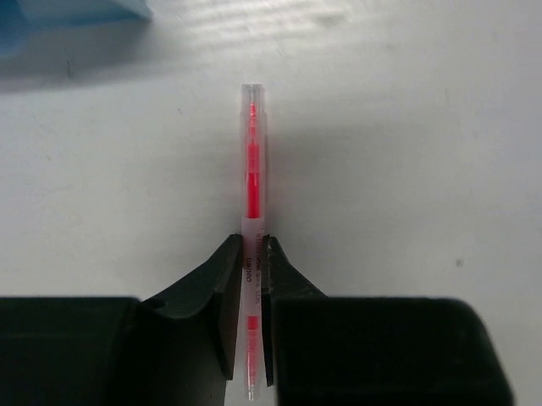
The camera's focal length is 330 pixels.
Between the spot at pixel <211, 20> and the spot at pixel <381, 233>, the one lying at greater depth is the spot at pixel <381, 233>.
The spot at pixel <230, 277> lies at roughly 102 mm from the camera.
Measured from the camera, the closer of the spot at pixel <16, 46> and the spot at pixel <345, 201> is the spot at pixel <16, 46>.
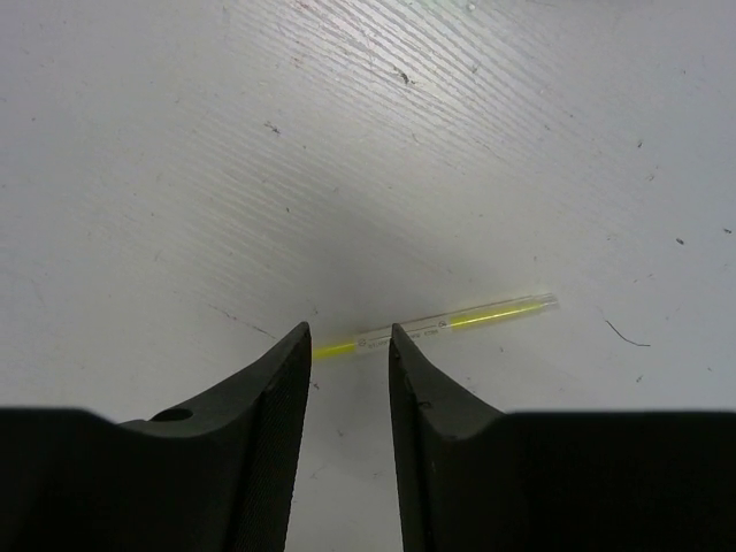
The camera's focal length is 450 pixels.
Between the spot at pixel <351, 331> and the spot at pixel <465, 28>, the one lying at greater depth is the spot at pixel <351, 331>.
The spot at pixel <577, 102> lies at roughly 196 mm from the camera.
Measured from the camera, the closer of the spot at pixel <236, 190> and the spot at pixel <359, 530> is the spot at pixel <236, 190>.
